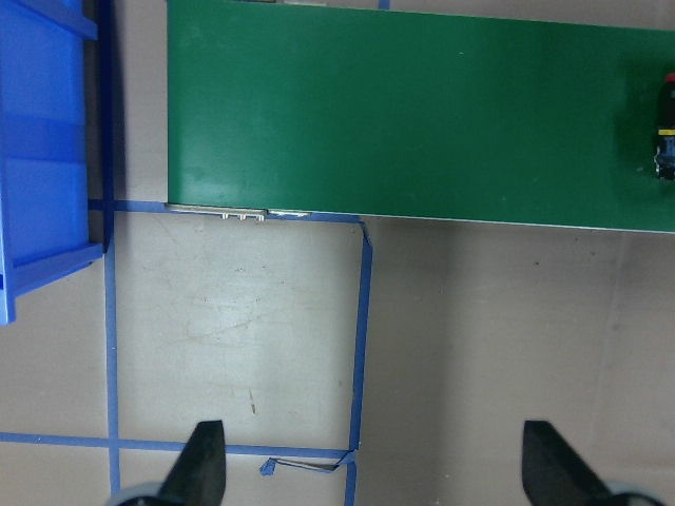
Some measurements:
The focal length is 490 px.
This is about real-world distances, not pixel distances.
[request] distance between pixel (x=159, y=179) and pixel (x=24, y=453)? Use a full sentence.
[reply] The distance separating pixel (x=159, y=179) and pixel (x=24, y=453) is roughly 314 millimetres.
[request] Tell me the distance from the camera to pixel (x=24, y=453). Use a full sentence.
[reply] The estimated depth of pixel (x=24, y=453) from the camera is 492 millimetres.
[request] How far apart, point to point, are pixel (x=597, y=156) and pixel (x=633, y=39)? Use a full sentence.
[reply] The actual distance between pixel (x=597, y=156) and pixel (x=633, y=39) is close to 89 millimetres.
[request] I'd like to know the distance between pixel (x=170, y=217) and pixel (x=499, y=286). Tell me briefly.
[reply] Straight-line distance, pixel (x=170, y=217) to pixel (x=499, y=286): 316 millimetres.
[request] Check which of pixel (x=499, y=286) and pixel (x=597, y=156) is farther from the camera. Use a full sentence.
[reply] Of pixel (x=499, y=286) and pixel (x=597, y=156), the camera is farther from pixel (x=499, y=286).
